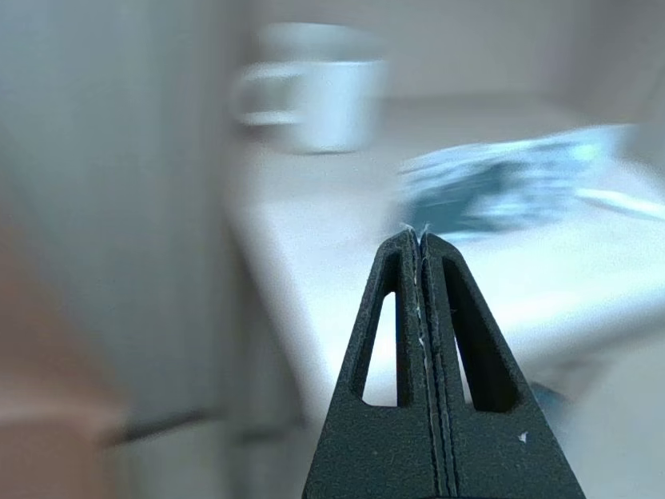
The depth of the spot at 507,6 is 60.5 cm.
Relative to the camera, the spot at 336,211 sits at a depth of 44.7 cm.
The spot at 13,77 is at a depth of 52.3 cm.
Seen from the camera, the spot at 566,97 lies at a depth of 68.0 cm.
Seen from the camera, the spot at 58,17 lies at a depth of 50.4 cm.
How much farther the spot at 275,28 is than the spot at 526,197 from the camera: 9.1 cm.
